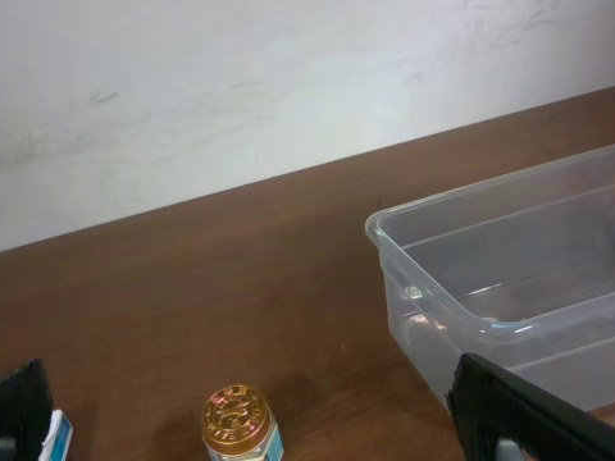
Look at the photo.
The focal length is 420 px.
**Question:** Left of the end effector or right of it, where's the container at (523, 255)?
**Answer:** right

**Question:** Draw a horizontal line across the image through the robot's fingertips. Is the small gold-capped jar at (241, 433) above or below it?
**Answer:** below

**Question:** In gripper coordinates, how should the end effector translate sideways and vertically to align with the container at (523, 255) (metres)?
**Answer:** right 0.219 m and down 0.094 m

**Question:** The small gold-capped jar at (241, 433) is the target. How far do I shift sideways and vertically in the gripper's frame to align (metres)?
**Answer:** left 0.007 m and down 0.118 m

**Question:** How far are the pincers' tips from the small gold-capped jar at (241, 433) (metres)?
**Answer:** 0.141 m

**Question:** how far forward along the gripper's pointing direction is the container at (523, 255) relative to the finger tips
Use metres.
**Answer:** 0.225 m

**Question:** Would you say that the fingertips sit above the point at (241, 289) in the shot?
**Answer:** no

